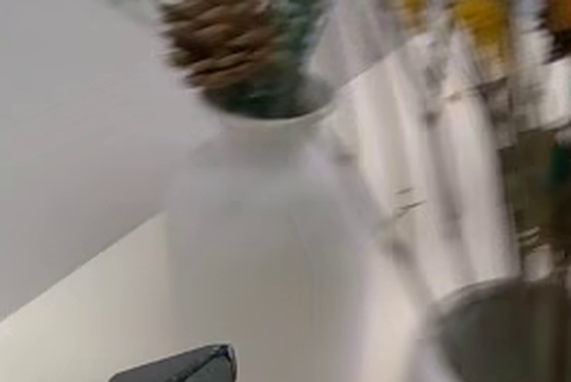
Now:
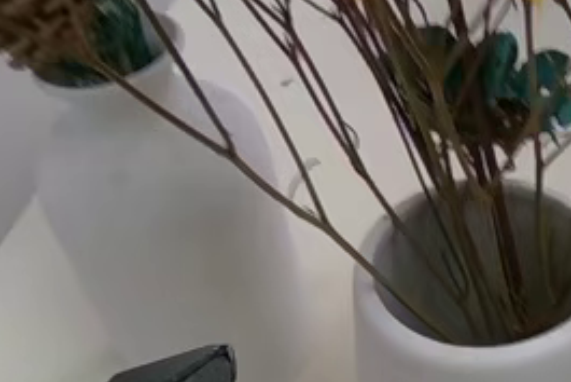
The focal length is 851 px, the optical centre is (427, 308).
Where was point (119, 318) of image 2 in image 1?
[192, 333]
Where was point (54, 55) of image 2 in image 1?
[225, 83]
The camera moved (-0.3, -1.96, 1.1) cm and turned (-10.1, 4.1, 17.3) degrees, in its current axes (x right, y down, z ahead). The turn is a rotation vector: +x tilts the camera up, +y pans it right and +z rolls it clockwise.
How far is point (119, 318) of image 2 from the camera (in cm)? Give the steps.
Same point in image 1: (192, 333)
Lens distortion: small
Without the rotation = (192, 333) rotated by (10.1, -4.1, -17.3) degrees = (121, 264)
Parallax in y = 264 - 318 = -54 px
Pixels from centre = 264 - 308 = -44 px
Depth = (focal length * move down - pixels from centre * move ahead) / parallax = (851 * (-1.96) - (-44) * 1.1) / (-54) = (-1667.96 - (-48.4)) / (-54) = -1619.56 / (-54) = 30.0 cm
